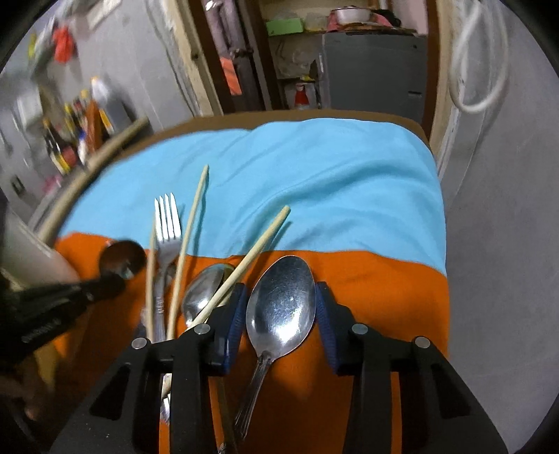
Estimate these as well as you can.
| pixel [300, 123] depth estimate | 19.5 cm |
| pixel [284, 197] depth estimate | 15.9 cm |
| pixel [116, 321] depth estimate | 13.0 cm |
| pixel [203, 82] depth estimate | 48.8 cm |
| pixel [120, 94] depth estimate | 47.9 cm |
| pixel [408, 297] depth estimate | 10.9 cm |
